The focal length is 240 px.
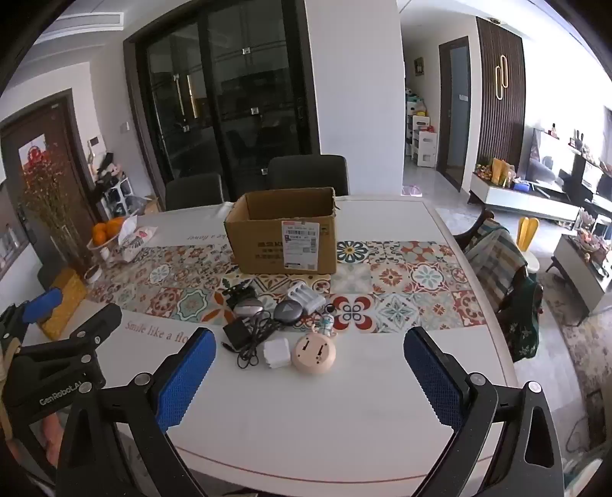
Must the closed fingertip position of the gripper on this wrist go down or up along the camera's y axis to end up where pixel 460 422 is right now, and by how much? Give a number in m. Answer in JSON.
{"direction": "down", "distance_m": 0.017}

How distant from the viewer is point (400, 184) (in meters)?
1.62

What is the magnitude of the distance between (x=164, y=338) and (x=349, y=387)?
39.9 centimetres

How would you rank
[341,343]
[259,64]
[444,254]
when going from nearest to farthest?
[341,343] → [444,254] → [259,64]

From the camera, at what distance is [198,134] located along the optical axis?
1.62m

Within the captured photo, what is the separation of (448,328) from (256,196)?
53.9 cm

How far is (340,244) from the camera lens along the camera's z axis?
0.63 metres

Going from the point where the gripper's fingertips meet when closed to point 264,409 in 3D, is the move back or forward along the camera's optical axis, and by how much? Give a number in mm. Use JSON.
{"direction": "forward", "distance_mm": 189}

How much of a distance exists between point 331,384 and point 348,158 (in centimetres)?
154.3

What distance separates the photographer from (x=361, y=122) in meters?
1.36

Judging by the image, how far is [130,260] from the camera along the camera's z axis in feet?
2.18

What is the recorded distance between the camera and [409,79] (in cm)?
321.6

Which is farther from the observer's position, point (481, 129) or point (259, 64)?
point (481, 129)

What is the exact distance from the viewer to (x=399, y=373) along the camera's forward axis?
34.2 cm

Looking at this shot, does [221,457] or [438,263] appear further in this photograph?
[438,263]

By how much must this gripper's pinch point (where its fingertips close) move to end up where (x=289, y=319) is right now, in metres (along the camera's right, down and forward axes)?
(-0.039, 0.068, 0.301)

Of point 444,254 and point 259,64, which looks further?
point 259,64

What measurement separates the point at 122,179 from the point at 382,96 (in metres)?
2.36

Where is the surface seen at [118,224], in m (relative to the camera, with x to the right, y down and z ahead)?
(-0.787, -0.158, 0.723)

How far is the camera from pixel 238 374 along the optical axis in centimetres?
36.9

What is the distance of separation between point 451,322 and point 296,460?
37.6cm

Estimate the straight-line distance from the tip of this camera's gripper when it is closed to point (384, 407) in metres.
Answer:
0.28

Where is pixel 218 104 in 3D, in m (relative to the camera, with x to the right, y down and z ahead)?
(-0.704, -1.225, 1.422)

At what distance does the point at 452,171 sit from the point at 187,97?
3584mm

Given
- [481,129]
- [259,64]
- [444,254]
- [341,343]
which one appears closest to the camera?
[341,343]

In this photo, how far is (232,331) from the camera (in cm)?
41.1

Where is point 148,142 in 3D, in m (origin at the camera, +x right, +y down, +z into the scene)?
(-1.450, -1.096, 1.552)
